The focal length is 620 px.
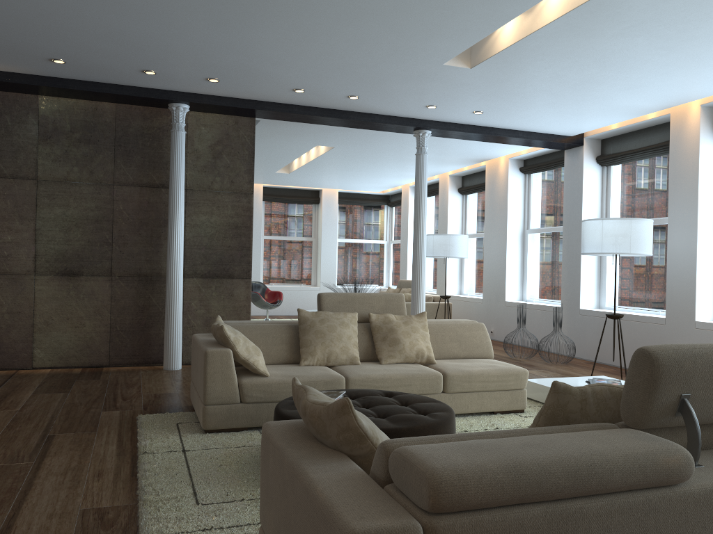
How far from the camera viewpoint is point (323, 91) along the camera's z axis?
6.45m

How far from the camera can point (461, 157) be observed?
33.0 feet

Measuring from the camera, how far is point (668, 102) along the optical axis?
6.56m

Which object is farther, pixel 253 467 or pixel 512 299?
pixel 512 299

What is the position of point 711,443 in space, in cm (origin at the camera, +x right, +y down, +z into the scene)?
(118, 59, 205)

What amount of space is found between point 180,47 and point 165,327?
2.99 m

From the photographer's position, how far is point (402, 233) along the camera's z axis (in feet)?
45.9

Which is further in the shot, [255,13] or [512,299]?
[512,299]

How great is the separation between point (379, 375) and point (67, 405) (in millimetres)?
2541

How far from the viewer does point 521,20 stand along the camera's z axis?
4.88 m

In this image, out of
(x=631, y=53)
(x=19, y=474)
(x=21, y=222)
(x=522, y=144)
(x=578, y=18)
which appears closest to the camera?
(x=19, y=474)

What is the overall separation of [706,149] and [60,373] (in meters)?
7.22

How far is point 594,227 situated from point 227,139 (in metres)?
4.17

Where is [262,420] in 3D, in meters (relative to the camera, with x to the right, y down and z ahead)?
(-0.65, 1.06, 4.25)

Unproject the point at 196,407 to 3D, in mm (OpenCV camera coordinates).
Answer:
(-1157, 1016, 4472)

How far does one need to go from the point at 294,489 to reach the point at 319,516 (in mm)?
255

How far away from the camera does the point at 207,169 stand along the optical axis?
711 cm

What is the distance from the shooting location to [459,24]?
15.1 ft

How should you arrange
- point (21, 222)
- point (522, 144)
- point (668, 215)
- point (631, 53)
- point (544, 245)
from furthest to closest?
point (544, 245) > point (522, 144) > point (668, 215) > point (21, 222) > point (631, 53)

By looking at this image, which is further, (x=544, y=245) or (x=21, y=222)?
(x=544, y=245)

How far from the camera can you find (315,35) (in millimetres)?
4889

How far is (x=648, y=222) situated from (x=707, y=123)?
1.45 meters

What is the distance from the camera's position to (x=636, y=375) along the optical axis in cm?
189
